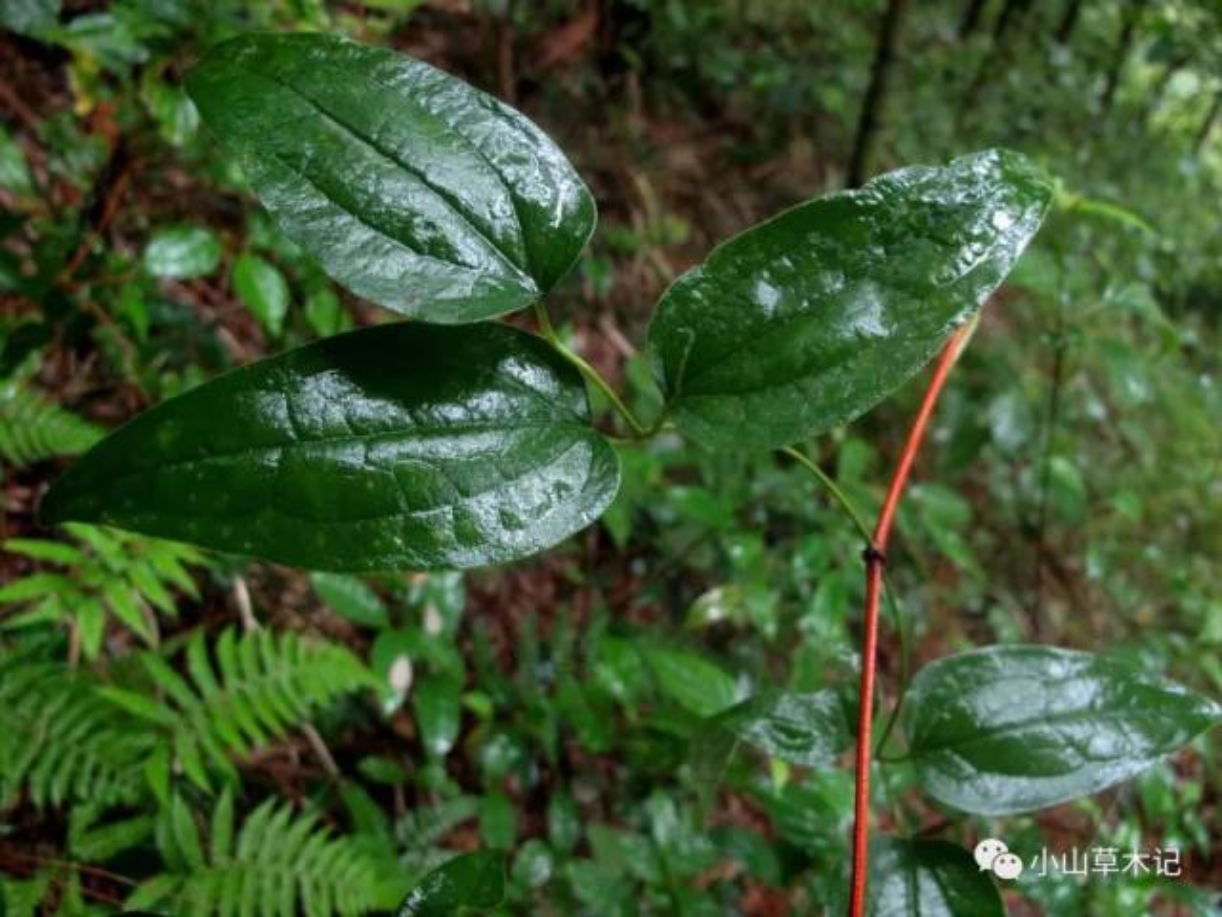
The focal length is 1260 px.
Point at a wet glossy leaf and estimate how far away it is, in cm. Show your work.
Location: (363, 457)
Endpoints: (60, 480), (604, 440)
Size in pixels = sqrt((604 - 60)**2 + (480 - 440)**2) = 545 px
Physical size ~ 9.0 cm
Depth = focal length * physical size / size in pixels = 1260 * 9.0 / 545 = 20.8 cm
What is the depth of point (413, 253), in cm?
21.3
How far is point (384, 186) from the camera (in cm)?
21.2
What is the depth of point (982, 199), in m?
0.223
